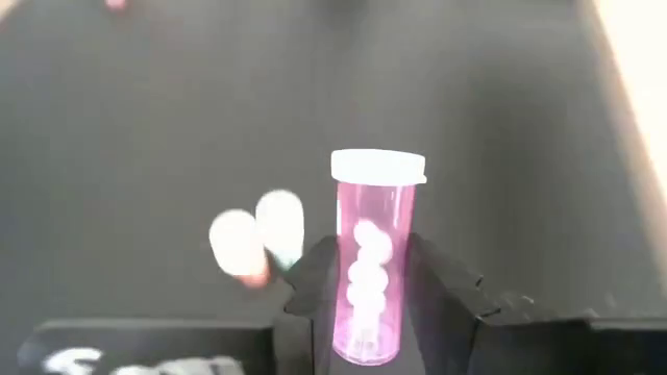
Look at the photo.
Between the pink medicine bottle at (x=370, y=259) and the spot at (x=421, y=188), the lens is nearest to the pink medicine bottle at (x=370, y=259).
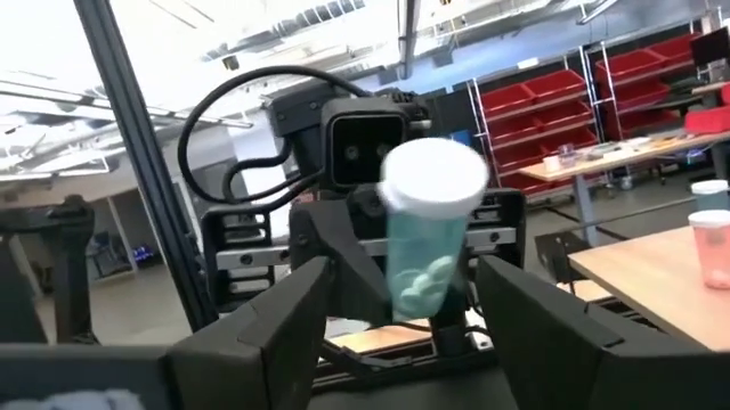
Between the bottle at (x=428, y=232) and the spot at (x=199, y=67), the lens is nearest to the bottle at (x=428, y=232).
